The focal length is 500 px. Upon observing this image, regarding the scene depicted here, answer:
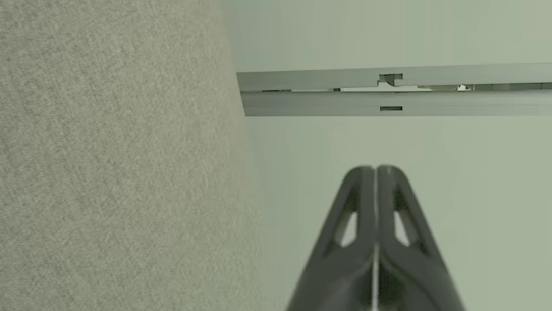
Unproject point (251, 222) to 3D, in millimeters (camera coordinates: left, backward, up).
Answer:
(19, -450, -59)

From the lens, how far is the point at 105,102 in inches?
10.06

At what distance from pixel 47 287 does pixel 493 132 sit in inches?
27.04

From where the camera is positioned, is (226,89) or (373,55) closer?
(226,89)

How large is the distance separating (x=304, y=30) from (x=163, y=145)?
0.448 m

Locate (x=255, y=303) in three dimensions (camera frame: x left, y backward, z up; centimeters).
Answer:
(1.6, -45.3, -13.2)

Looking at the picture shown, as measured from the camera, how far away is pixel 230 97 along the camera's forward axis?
41.6 cm

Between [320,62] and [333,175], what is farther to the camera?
[333,175]

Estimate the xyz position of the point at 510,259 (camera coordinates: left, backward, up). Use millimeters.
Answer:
(-431, -849, -191)

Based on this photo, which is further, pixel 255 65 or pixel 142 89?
pixel 255 65

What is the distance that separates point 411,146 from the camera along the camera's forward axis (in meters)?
0.778

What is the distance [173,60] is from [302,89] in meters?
0.457

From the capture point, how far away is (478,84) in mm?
721

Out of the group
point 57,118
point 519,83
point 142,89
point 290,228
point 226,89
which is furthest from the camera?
point 290,228

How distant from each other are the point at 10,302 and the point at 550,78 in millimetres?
711

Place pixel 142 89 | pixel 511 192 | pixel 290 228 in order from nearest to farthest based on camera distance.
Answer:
pixel 142 89 → pixel 511 192 → pixel 290 228

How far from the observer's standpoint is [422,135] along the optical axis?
2.510 ft

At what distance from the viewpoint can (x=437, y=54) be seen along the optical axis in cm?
68.4

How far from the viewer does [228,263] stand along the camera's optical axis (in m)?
0.395

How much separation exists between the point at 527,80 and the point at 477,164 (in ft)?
0.533

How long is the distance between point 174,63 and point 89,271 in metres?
0.138

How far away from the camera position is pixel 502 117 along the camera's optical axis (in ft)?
2.375

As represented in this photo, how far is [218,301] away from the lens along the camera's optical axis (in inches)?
14.74
